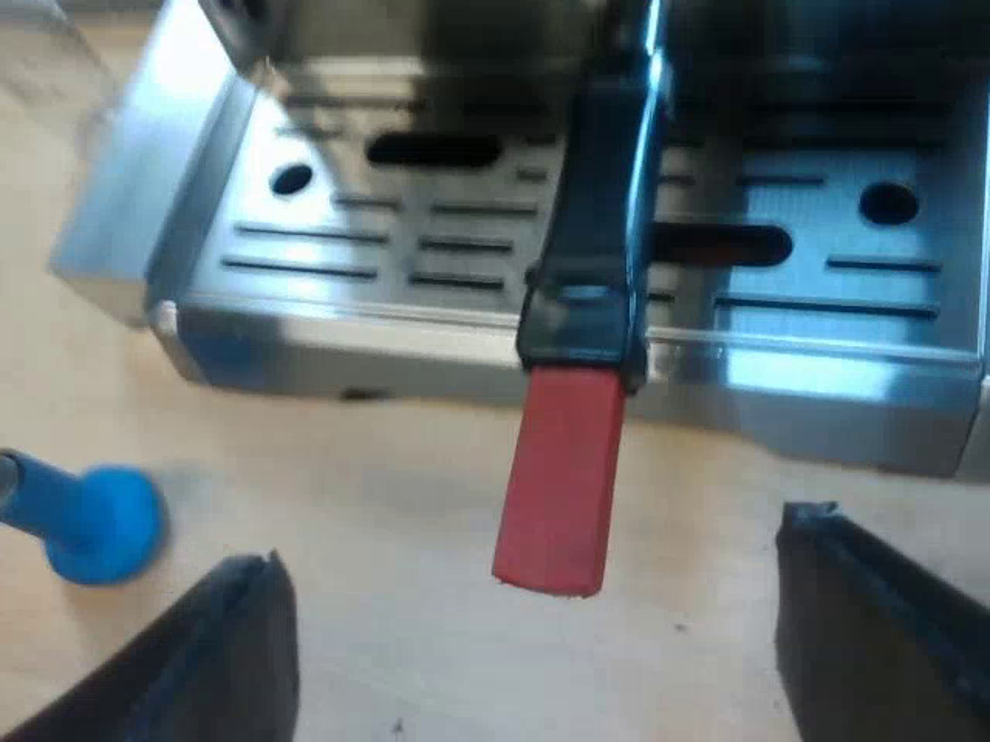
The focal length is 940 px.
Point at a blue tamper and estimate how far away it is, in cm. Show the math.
Location: (98, 521)
Endpoints: (69, 580), (84, 474)
Size in the image = √((84 - 69)² + (580 - 474)²) = 107 px
Physical size ≈ 4.2 cm
Depth = focal length × physical size / size in the image = 940 × 4.2 / 107 = 36.9 cm
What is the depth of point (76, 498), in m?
0.359
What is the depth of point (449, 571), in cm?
35.4
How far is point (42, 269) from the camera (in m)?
0.470
